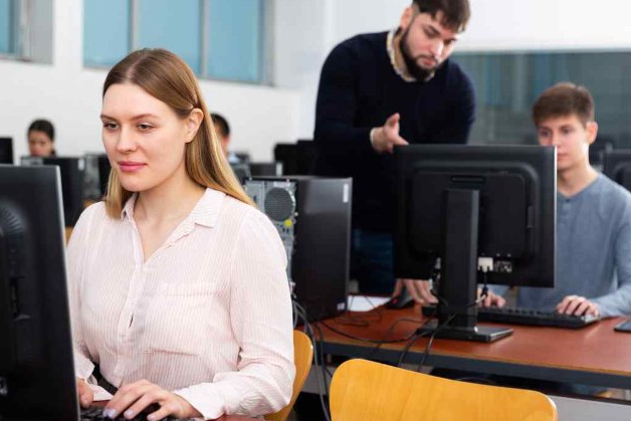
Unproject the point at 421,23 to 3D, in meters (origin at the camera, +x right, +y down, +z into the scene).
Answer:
(0.32, -0.56, 3.03)

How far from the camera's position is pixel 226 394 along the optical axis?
5.53 ft

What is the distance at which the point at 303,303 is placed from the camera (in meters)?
2.73

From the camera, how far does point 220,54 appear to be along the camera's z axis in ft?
29.5

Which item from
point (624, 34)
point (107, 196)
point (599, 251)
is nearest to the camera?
point (107, 196)

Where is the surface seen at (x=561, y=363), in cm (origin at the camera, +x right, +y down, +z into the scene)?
(53, 33, 221)

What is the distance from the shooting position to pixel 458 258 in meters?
2.52

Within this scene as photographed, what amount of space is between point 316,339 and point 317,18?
285 inches

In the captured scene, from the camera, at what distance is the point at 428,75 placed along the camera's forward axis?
321cm

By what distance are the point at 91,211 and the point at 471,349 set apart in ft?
3.11

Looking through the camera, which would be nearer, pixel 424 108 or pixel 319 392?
pixel 319 392

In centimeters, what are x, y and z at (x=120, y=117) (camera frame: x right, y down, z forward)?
(-34, -16, 176)

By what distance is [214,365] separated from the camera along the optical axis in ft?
5.88

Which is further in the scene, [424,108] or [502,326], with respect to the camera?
[424,108]

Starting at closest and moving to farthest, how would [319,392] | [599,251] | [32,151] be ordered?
[319,392], [599,251], [32,151]

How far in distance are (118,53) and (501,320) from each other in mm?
5611

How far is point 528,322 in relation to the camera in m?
2.69

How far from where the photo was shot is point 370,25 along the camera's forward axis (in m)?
9.22

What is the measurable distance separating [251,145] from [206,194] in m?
7.08

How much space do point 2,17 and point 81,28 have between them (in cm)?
55

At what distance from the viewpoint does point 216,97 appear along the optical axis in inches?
331

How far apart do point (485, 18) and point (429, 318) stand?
645 cm

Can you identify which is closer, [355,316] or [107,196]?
[107,196]
